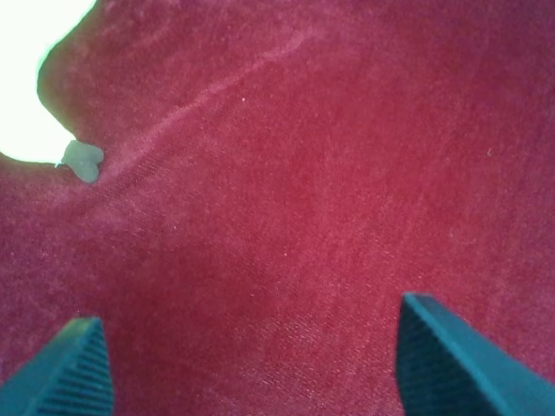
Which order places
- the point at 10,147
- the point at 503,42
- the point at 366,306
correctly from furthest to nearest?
the point at 503,42 → the point at 10,147 → the point at 366,306

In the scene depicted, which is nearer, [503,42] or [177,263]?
[177,263]

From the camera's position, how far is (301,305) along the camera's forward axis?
0.350 metres

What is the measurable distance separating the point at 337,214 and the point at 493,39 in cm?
18.5

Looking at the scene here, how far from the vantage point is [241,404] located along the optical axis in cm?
32.8

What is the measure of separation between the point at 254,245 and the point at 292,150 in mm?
74

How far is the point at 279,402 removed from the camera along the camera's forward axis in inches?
12.87

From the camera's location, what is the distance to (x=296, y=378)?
332mm

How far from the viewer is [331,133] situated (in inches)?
15.80

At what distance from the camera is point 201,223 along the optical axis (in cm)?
37.7

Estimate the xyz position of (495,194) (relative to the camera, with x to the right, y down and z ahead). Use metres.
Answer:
(0.142, -0.009, 0.373)

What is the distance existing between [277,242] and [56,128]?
0.165 m

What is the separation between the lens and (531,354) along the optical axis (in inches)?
12.94

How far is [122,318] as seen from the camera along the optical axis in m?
0.353

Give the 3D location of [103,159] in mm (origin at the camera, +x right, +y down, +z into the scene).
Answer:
(-119, -34, 403)

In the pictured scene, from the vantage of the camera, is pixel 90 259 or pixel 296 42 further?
pixel 296 42

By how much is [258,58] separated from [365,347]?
226 millimetres

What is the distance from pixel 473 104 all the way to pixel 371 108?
0.071m

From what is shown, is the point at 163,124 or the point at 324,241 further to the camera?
the point at 163,124

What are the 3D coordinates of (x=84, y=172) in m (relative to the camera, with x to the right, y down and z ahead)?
(-0.129, -0.024, 0.390)

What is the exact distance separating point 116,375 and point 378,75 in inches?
10.57

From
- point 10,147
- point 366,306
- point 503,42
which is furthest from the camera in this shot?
point 503,42

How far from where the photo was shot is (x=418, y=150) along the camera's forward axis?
0.391 meters
